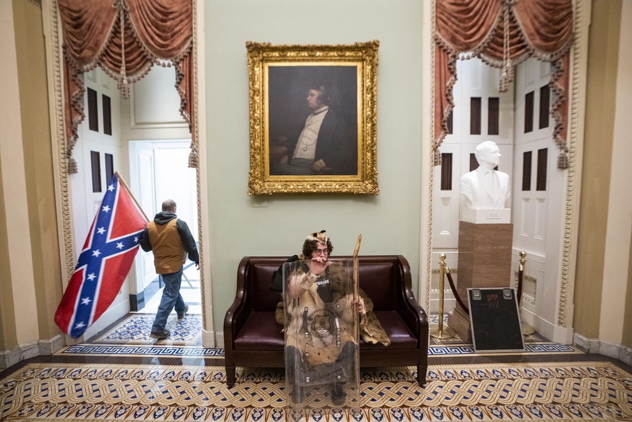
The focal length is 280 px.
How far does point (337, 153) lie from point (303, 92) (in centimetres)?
72

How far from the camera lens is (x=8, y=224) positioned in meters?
2.80

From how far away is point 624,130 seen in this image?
2793mm

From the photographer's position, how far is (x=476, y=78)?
388 cm

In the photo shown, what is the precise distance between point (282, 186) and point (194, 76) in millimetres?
1459

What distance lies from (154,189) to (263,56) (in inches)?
124

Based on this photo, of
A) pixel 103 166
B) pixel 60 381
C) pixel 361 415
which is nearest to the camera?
pixel 361 415

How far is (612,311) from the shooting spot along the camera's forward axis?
295 centimetres

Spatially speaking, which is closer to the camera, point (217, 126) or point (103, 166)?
point (217, 126)

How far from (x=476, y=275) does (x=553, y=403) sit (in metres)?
1.19

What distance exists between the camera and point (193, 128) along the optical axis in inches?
118

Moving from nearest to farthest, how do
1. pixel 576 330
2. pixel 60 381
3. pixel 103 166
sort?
1. pixel 60 381
2. pixel 576 330
3. pixel 103 166

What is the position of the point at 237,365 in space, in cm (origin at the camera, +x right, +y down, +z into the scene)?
(-67, 133, 245)

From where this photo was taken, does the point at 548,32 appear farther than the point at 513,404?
Yes

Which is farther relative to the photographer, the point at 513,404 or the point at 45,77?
the point at 45,77

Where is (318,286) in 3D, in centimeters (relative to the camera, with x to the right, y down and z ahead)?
(2, 57, 216)

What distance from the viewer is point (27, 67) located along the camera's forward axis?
285 cm

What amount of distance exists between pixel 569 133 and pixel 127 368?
5.07 metres

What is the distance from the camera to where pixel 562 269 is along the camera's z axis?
3.11m

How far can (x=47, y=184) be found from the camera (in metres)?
3.02

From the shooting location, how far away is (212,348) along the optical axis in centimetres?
311

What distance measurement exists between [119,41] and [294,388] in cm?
367

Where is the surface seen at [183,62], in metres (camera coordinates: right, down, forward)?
(-1.37, -1.54, 2.95)
